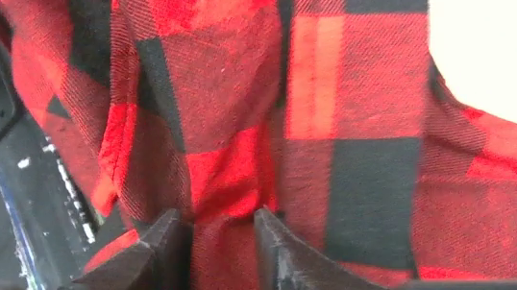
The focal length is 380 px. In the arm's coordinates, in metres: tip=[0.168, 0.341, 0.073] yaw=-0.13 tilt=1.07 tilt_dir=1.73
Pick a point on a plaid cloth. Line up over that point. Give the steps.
Plaid cloth: at (221, 229)
Spot straight below the gripper: (216, 215)
Gap right in the picture ≈ 0.008 m
Gap up in the picture ≈ -0.005 m
Picture right, in the arm's axes = (cos(yaw), sin(yaw)) = (cos(-0.13), sin(-0.13)) = (0.992, -0.130)
Picture up, in the arm's axes = (-sin(yaw), cos(yaw)) = (0.130, 0.992)
Move = gap right · picture right + gap up · picture up = 0.008 · (0.992, -0.130) + (-0.005) · (0.130, 0.992) = (0.007, -0.006) m
New position = tip + move = (0.168, 0.341) + (0.007, -0.006) = (0.175, 0.335) m
Length of the move = √(0.007² + (-0.006)²) = 0.009 m
Lined up already (within 0.02 m)? 0.009 < 0.02, so yes
